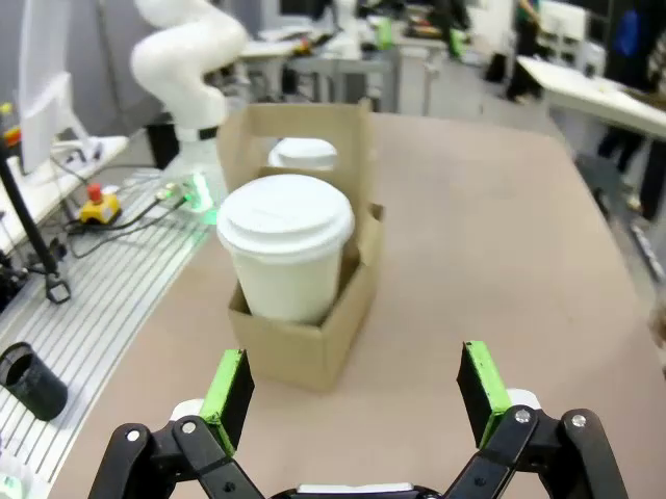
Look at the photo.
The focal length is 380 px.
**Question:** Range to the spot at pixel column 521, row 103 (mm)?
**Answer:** 3659 mm

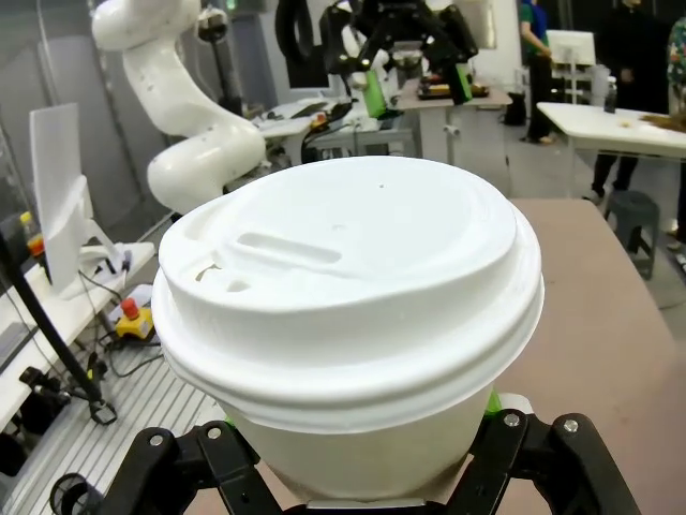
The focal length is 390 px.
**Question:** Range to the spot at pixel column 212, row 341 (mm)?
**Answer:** 69 mm

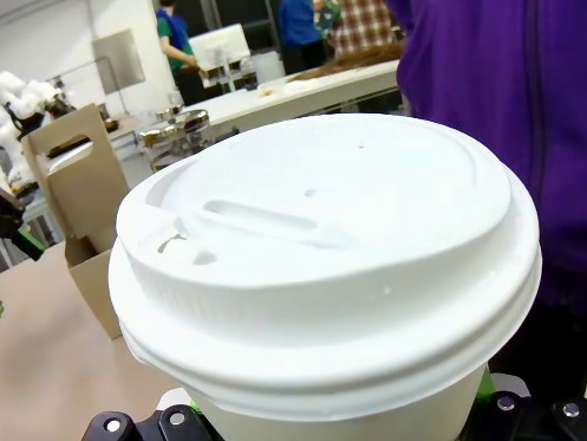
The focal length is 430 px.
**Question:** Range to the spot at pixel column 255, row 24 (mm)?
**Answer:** 6047 mm

